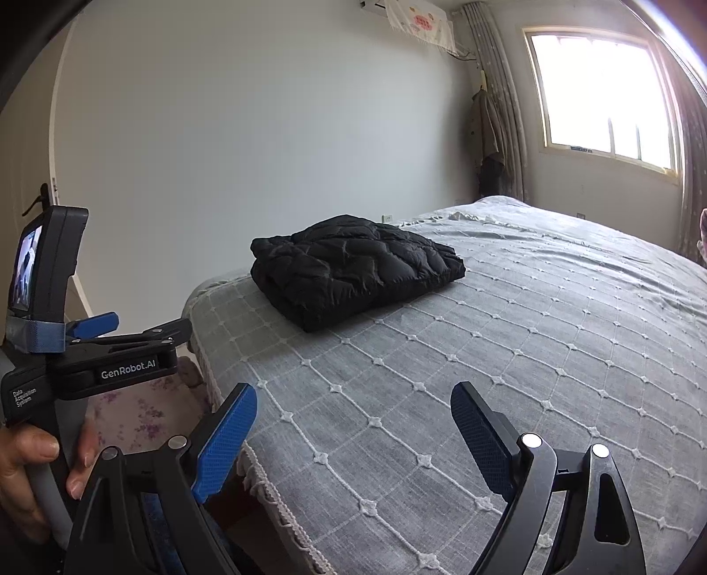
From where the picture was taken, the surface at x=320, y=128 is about 127.9 centimetres away.
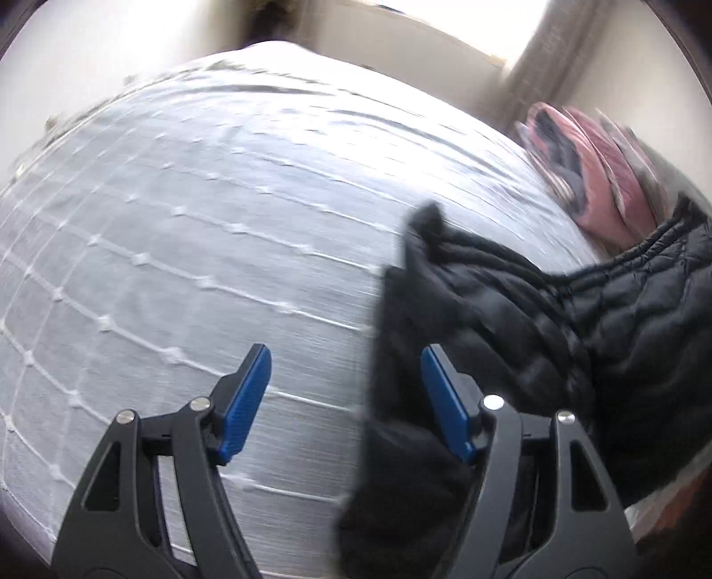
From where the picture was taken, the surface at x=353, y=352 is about 18.4 centimetres away.
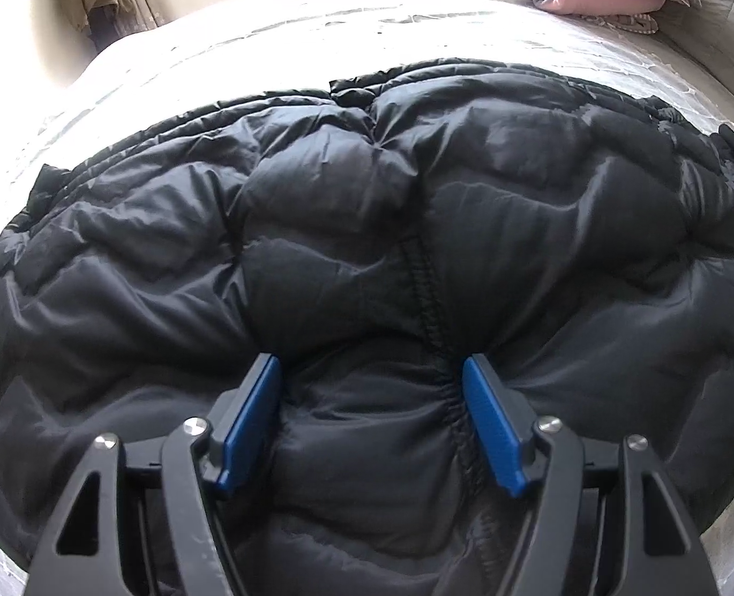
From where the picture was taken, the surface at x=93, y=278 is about 9.9 centimetres away.
